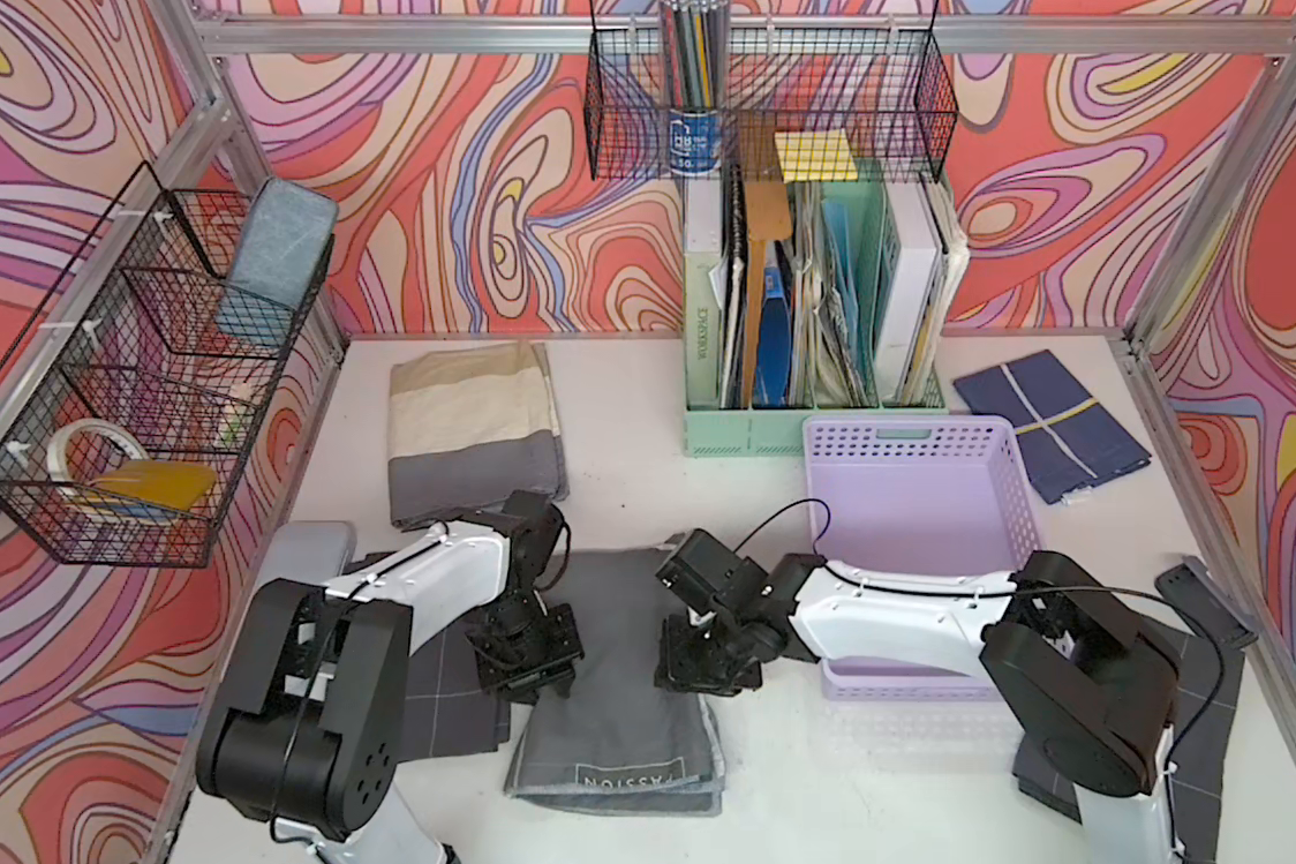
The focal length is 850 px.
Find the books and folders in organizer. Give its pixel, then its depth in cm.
(848, 297), 93.8 cm
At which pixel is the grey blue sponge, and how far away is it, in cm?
(289, 228), 82.5 cm
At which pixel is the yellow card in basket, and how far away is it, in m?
(140, 479), 0.684 m
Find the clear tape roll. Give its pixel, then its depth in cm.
(136, 446), 74.7 cm
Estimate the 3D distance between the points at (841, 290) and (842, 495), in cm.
26.8
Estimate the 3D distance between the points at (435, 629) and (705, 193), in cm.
59.4
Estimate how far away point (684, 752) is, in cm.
83.4
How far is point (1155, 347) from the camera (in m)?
1.25
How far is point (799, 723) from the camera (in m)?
0.88
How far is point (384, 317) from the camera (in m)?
1.24
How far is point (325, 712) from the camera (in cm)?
49.1
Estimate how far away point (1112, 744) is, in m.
0.49
